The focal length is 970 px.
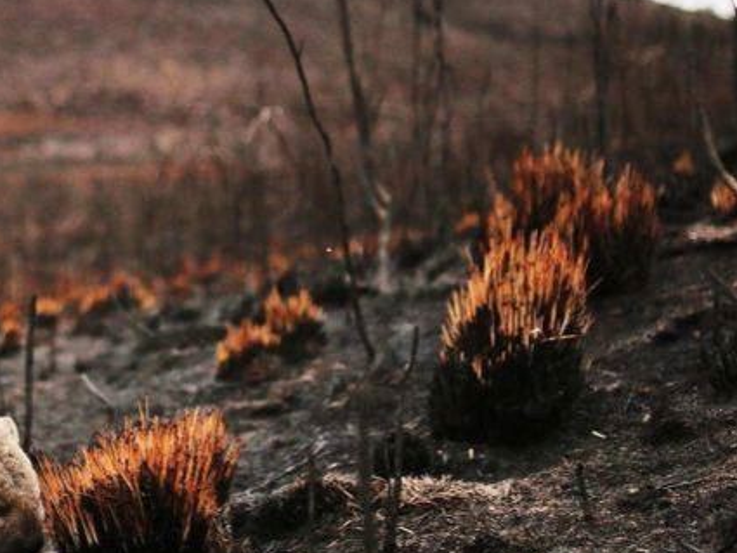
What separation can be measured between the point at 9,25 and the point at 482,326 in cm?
3967

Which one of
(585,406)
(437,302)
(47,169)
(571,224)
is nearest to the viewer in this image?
(585,406)

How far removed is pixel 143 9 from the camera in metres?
42.5

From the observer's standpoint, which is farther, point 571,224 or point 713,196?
point 713,196

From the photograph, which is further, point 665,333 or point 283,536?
point 665,333

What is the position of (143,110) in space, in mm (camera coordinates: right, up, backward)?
(-7923, 5830, -34019)

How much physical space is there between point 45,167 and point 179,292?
1919 centimetres

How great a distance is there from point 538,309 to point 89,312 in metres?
7.78

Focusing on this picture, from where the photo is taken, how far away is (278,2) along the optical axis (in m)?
41.5

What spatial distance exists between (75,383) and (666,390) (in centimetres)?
497

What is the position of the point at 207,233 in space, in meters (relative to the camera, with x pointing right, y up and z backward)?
(-2.35, 0.63, -14.04)

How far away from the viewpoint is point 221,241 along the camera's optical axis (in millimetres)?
15418

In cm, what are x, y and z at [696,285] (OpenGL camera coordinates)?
(184, -5, -552)

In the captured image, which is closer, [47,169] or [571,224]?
[571,224]

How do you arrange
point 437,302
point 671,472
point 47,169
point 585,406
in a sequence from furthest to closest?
1. point 47,169
2. point 437,302
3. point 585,406
4. point 671,472

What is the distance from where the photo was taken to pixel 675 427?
3772 millimetres

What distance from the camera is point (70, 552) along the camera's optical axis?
322 cm

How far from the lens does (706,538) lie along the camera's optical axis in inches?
115

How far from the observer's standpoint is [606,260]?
554 cm

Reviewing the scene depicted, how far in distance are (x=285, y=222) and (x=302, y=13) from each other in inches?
989

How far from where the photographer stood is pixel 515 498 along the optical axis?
354 cm

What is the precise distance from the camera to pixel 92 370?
810 cm

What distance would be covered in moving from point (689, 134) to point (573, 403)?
711cm
